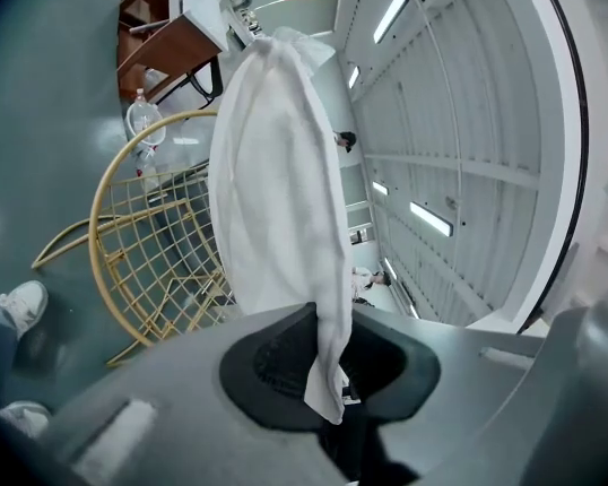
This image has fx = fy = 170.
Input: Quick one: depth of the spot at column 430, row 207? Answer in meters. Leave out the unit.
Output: 2.646
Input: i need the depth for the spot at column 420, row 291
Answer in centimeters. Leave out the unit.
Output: 400.1
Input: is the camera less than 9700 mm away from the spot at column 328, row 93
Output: Yes
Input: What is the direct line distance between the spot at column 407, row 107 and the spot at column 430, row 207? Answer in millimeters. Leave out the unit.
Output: 1903
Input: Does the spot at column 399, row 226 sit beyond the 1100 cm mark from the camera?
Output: No
